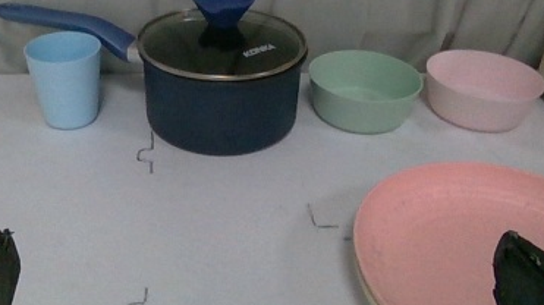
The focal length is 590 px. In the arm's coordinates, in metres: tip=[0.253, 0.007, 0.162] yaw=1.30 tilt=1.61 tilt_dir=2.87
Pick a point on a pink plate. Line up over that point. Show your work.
Pink plate: pixel (430, 225)
Where the gripper would land: below the image
Offset right in the image ≈ 0.193 m
Offset up in the image ≈ 0.293 m
Image right, in the arm's axes = (cos(yaw), sin(yaw)) = (cos(1.30), sin(1.30)) = (0.267, 0.964)
Image up, in the arm's axes = (-sin(yaw), cos(yaw)) = (-0.964, 0.267)
Move = offset right × image right + offset up × image up = 0.193 × (0.267, 0.964) + 0.293 × (-0.964, 0.267) = (-0.231, 0.264) m
Goal = tip + move = (0.253, 0.007) + (-0.231, 0.264) = (0.022, 0.271) m
Distance to move = √((-0.231)² + 0.264²) = 0.351 m
Lined up already (within 0.02 m)? 0.351 ≥ 0.02, so no
